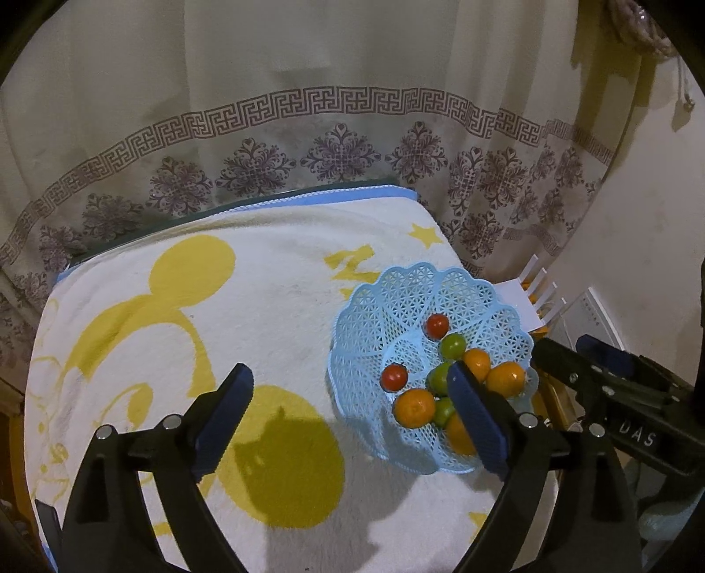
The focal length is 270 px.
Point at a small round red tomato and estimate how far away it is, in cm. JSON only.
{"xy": [395, 377], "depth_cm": 24.6}
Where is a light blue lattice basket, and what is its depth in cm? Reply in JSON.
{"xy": [378, 331], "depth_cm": 28.6}
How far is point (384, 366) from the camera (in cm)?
27.7
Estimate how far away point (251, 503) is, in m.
0.192
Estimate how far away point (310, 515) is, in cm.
19.0
